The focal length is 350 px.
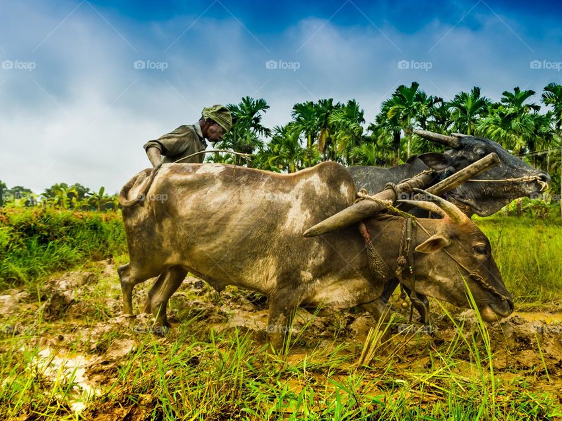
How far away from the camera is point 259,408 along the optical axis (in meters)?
1.96

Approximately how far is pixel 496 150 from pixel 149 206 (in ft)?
12.9

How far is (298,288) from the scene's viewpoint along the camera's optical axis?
2.85 m

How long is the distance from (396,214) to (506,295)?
103 cm

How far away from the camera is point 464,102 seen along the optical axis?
26917mm

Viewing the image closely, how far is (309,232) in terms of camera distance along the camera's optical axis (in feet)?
8.71

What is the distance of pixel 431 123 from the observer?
25.8 metres

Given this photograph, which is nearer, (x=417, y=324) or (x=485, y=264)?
(x=485, y=264)

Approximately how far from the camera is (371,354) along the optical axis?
2.64 metres

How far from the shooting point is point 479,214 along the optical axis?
4236mm

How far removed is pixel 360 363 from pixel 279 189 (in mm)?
1513

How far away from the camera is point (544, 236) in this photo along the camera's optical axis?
7353 millimetres

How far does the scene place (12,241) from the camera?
607 centimetres

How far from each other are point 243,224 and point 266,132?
2635 centimetres

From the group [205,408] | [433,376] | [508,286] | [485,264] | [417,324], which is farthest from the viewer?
[508,286]

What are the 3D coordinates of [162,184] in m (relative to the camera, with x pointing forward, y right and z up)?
(3.21, -1.09, 0.24)

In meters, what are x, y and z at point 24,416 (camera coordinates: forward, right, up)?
(1.79, -1.33, -1.07)

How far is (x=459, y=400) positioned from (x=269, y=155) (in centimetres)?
2507

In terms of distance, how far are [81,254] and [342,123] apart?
23261mm

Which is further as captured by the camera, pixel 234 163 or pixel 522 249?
pixel 522 249

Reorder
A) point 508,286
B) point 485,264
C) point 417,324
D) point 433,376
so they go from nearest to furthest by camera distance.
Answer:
1. point 433,376
2. point 485,264
3. point 417,324
4. point 508,286

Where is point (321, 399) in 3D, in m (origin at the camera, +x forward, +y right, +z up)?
(2.09, 0.24, -1.12)
